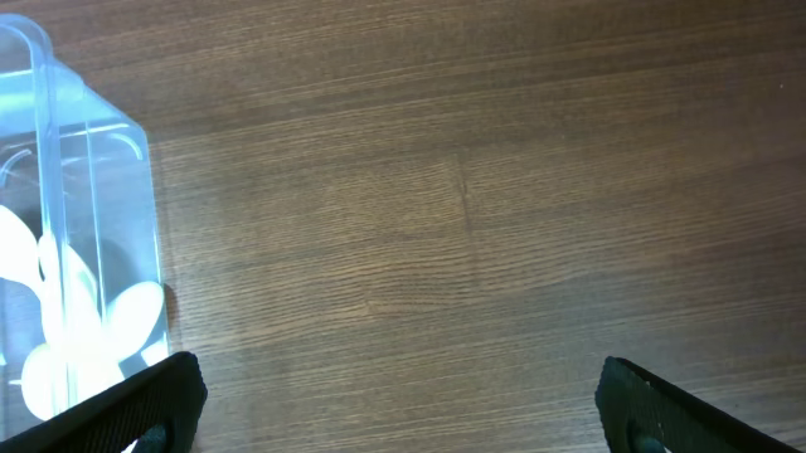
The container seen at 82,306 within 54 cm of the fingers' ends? yes
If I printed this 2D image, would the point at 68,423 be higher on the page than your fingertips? no
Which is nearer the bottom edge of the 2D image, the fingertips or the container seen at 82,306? the fingertips
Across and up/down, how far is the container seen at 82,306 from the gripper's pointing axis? left by 19.1 cm, then down by 7.4 cm
